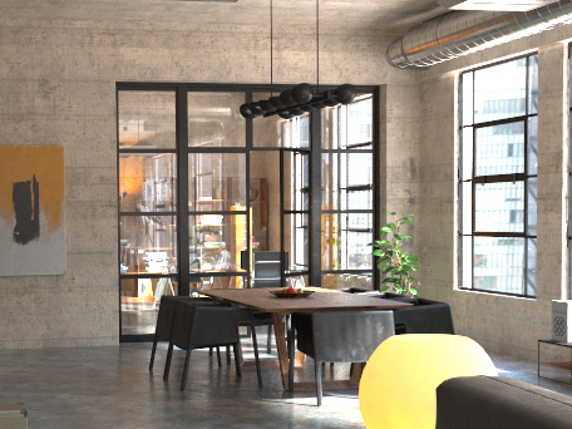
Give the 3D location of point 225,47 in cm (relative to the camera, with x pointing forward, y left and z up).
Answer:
(1341, 73, 199)

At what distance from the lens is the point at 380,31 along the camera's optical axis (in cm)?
1405

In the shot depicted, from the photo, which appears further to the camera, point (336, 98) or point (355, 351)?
point (336, 98)

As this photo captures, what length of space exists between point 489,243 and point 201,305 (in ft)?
12.8

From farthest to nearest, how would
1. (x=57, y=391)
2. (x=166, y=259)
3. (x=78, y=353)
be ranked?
(x=166, y=259), (x=78, y=353), (x=57, y=391)

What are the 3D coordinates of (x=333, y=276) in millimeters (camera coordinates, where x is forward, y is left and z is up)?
(14099, -583, -784)

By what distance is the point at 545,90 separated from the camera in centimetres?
1152

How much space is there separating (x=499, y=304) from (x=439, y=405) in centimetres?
992

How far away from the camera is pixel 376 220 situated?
46.8 ft

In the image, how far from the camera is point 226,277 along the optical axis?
13.7 metres

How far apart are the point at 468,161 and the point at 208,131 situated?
121 inches

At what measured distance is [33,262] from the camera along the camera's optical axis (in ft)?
41.4

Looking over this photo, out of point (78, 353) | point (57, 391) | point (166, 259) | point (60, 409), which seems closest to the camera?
point (60, 409)

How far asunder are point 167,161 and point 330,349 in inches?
202

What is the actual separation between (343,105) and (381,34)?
0.98 meters

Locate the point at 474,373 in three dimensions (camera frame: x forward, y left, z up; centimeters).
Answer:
(356, -59, -50)

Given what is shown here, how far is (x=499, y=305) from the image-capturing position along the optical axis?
40.4ft

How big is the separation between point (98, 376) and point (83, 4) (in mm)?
4100

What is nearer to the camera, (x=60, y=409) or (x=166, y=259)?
(x=60, y=409)

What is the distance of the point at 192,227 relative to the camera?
13521mm

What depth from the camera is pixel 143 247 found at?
13.3m

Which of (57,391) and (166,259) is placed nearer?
(57,391)

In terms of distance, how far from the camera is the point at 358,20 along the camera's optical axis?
1344cm
